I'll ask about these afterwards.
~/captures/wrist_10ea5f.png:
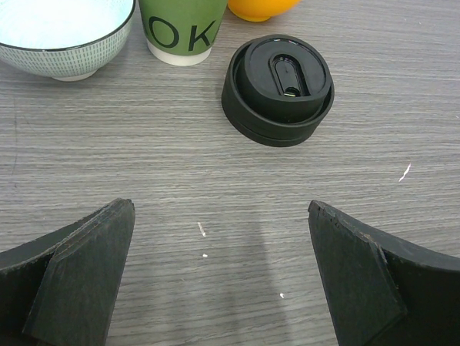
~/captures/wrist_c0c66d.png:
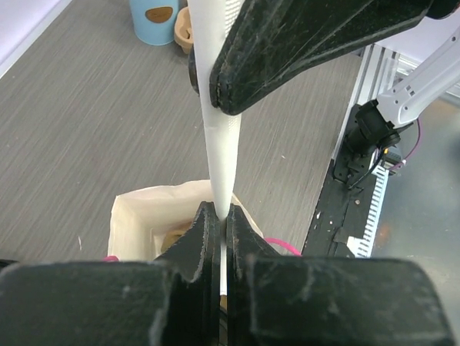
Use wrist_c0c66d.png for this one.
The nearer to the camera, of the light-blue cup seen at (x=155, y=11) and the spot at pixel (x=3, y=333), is the spot at pixel (x=3, y=333).
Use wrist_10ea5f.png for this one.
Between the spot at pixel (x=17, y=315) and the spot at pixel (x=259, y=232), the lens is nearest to the spot at pixel (x=17, y=315).
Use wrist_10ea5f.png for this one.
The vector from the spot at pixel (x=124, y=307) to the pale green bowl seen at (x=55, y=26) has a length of 8.3 in.
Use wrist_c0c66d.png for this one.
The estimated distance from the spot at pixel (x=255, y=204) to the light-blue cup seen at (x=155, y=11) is 17.3 in.
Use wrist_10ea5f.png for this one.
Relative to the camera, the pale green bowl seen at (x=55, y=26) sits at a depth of 9.0 in.
